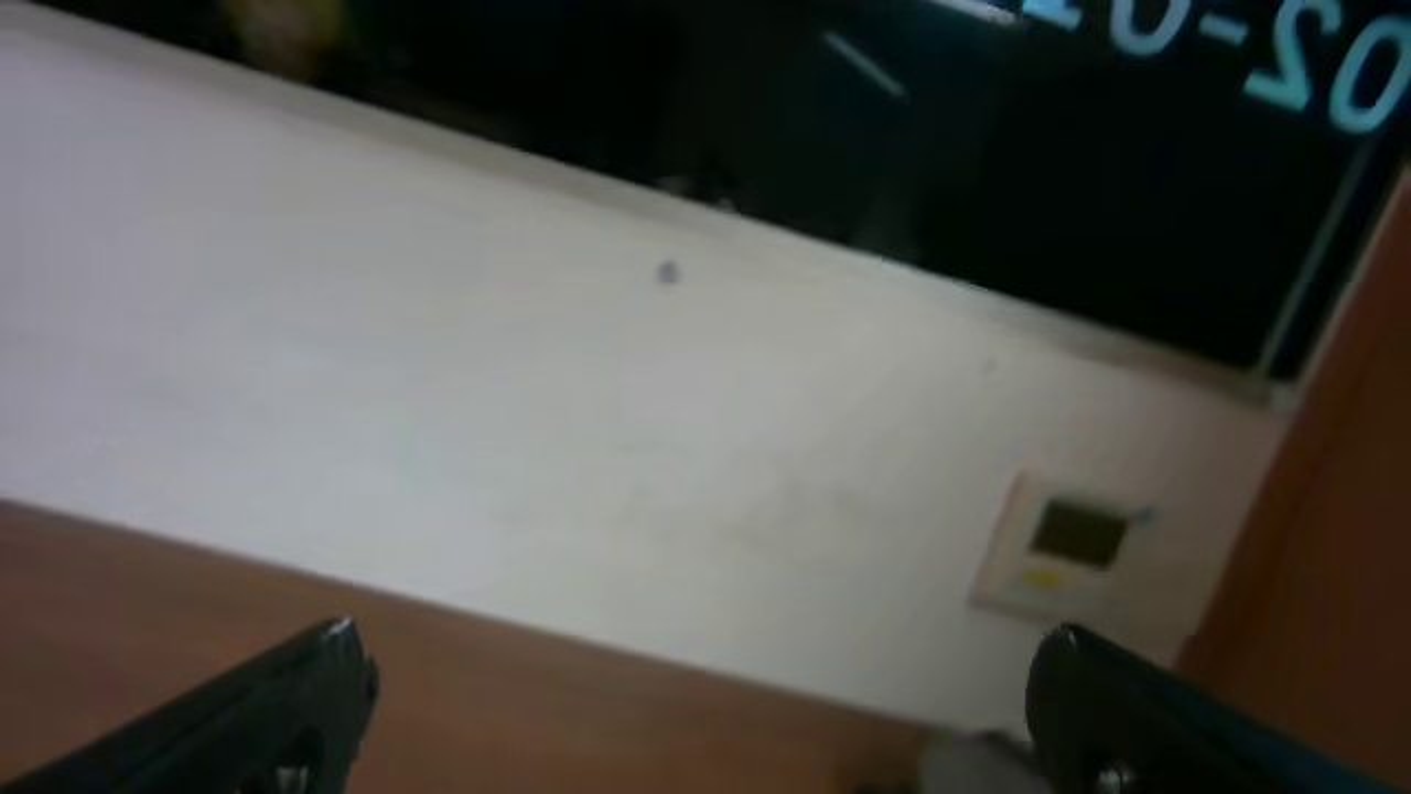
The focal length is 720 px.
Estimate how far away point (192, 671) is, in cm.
46.0
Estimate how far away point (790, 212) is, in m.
0.558
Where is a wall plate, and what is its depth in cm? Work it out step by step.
Pixel: (1079, 541)
Opposite edges: (1044, 620), (1080, 490)
Apparent span = sqrt((1080 - 1044)^2 + (620 - 490)^2) = 135 px
Real span: about 12.9 cm
Distance = focal length * real span / apparent span = 720 * 12.9 / 135 = 68.8 cm
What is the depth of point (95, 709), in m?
0.413
